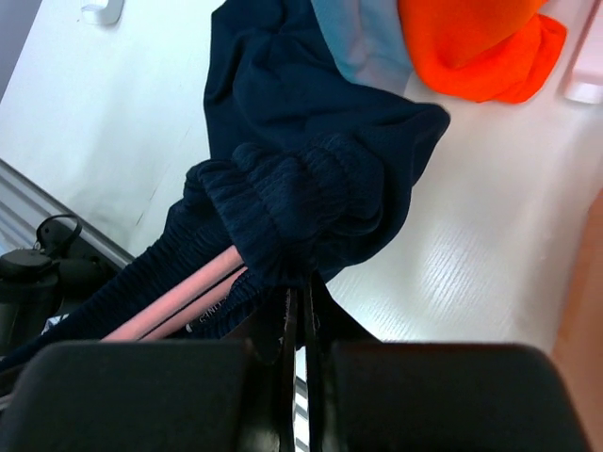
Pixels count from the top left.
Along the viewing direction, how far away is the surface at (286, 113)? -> Approximately 31.1 cm.
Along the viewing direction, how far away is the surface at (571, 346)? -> Approximately 27.7 cm.
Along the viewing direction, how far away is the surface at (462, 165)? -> Approximately 32.8 cm.
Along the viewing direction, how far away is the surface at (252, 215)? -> Approximately 11.9 cm.
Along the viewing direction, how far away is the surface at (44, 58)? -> Approximately 47.5 cm.
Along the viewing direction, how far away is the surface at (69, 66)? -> Approximately 46.3 cm.
